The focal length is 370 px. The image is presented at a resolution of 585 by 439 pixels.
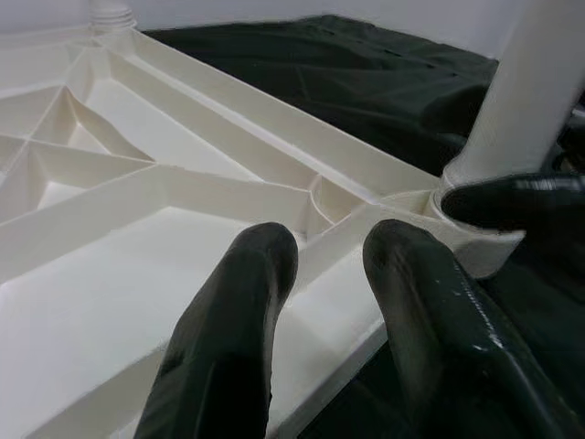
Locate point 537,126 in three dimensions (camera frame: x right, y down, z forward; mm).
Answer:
(103, -40, 156)

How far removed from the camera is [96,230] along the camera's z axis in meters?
0.186

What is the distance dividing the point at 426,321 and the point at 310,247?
0.100 m

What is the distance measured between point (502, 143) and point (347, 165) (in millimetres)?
91

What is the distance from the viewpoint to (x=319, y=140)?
24.2 centimetres

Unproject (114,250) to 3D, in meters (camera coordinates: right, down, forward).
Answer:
(-0.090, 0.015, 0.182)

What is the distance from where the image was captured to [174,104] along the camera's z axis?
0.291 m

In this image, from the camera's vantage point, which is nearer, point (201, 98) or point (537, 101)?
point (537, 101)

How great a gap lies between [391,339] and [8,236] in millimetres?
168

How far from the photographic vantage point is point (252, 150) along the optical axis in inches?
9.60

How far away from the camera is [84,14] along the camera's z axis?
0.390 meters

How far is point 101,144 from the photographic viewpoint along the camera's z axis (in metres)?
0.250

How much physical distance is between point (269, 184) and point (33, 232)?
0.371 feet

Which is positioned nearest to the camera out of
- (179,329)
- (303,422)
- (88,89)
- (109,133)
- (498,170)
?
(179,329)

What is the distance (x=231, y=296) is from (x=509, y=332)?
45mm

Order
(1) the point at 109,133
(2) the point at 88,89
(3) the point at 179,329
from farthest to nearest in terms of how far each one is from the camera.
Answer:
(2) the point at 88,89, (1) the point at 109,133, (3) the point at 179,329

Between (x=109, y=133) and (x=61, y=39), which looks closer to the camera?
(x=109, y=133)

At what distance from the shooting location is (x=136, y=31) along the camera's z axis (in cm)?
37.3

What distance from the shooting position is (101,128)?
25.4 centimetres

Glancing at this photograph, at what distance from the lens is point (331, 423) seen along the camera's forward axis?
12.8 cm

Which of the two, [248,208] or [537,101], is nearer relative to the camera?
[537,101]

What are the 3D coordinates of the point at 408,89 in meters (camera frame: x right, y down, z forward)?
(0.117, -0.137, 0.386)

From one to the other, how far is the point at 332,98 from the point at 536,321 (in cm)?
25.3
